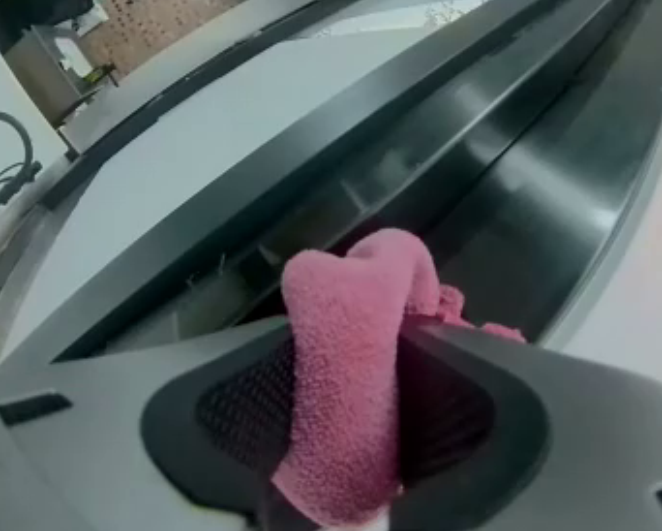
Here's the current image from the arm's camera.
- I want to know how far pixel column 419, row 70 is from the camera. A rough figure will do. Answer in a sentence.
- Pixel column 419, row 70 has a depth from the camera of 14 cm.
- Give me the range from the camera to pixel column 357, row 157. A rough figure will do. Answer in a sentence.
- The distance between the camera and pixel column 357, row 157 comes out to 14 cm.
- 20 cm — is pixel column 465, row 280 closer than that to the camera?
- Yes.
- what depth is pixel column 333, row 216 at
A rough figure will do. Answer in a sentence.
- Relative to the camera, pixel column 333, row 216 sits at a depth of 12 cm.
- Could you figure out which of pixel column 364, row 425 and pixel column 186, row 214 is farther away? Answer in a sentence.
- From the camera's viewpoint, the farther of pixel column 364, row 425 and pixel column 186, row 214 is pixel column 186, row 214.
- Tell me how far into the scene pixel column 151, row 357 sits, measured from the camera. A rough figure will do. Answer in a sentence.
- Pixel column 151, row 357 lies at roughly 7 cm from the camera.
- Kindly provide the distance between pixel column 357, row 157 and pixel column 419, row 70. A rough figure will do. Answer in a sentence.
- Measured point to point, pixel column 357, row 157 and pixel column 419, row 70 are 7 cm apart.
